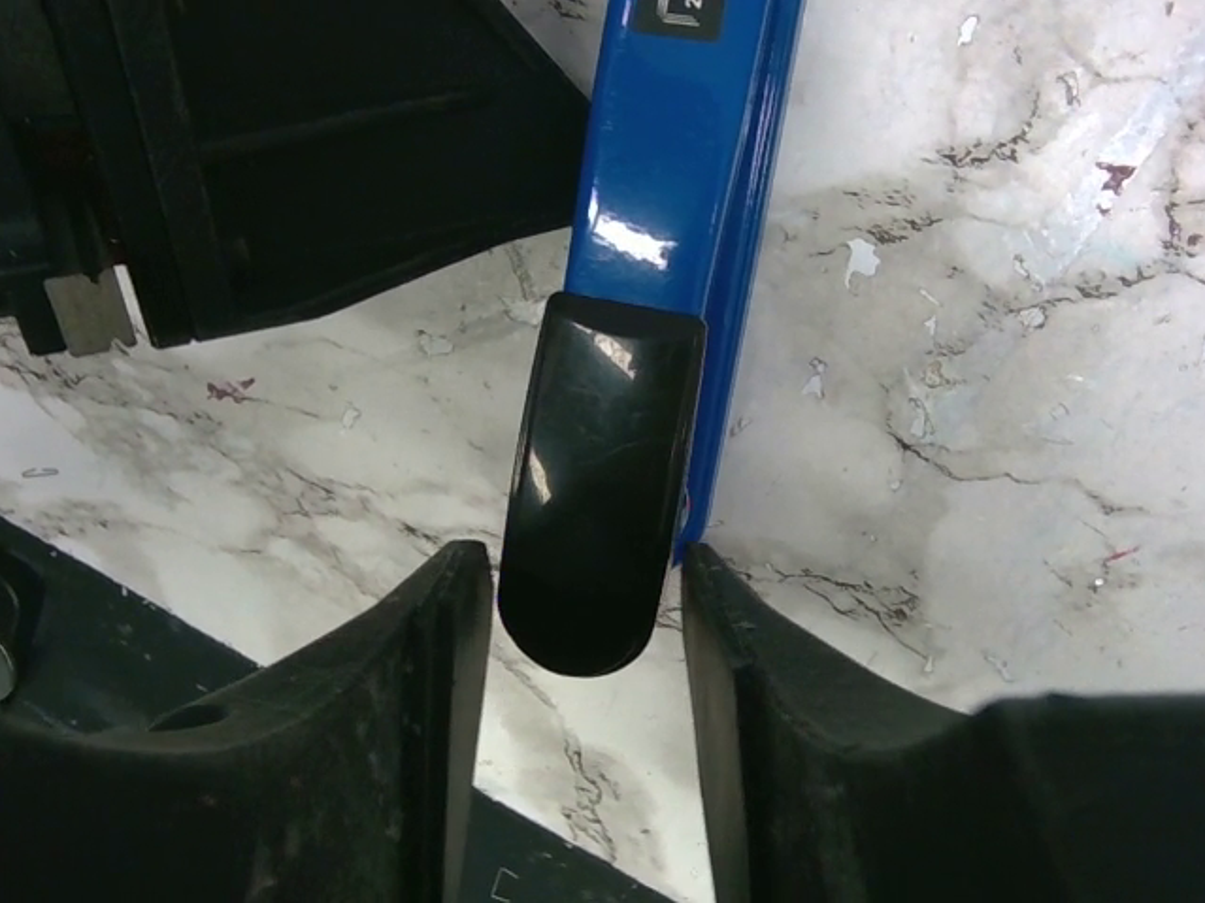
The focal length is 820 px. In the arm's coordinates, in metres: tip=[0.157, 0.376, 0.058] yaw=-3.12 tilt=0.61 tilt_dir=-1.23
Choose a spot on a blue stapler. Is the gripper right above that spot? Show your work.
Blue stapler: at (638, 355)
Spot straight below the gripper: (583, 558)
Error right in the picture: about 0.013 m
Error up in the picture: about 0.040 m
Picture right, in the arm's axes = (cos(yaw), sin(yaw)) = (cos(-3.12), sin(-3.12)) = (-1.000, -0.022)
Picture up, in the arm's axes = (-sin(yaw), cos(yaw)) = (0.022, -1.000)
Move = error right * picture right + error up * picture up = 0.013 * (-1.000, -0.022) + 0.040 * (0.022, -1.000) = (-0.012, -0.040) m
Target = tip + move = (0.157, 0.376) + (-0.012, -0.040) = (0.145, 0.336) m
Distance to move = sqrt((-0.012)^2 + (-0.040)^2) = 0.042 m
Lined up (within 0.02 m)? 0.042 >= 0.02, so no
